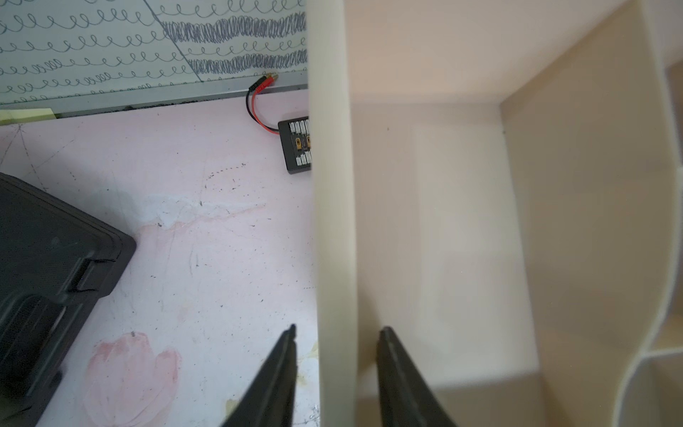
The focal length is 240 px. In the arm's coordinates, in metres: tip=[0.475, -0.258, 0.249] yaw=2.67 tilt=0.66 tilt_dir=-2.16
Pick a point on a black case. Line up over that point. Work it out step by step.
Black case: at (65, 255)
Spot straight below the gripper: (337, 343)
Error right in the picture ≈ -0.260 m
Error up in the picture ≈ 0.032 m
Picture right, in the arm's axes = (cos(yaw), sin(yaw)) = (cos(2.67), sin(2.67)) = (-0.891, 0.454)
Picture up, in the arm's axes = (-sin(yaw), cos(yaw)) = (-0.454, -0.891)
Move = error right × picture right + error up × picture up = -0.260 × (-0.891, 0.454) + 0.032 × (-0.454, -0.891) = (0.217, -0.147) m
Target = tip + move = (0.475, -0.258) + (0.217, -0.147) = (0.692, -0.405) m
Length of the move = √(0.217² + (-0.147)²) = 0.262 m
Lined up already (within 0.02 m)? 0.262 ≥ 0.02, so no
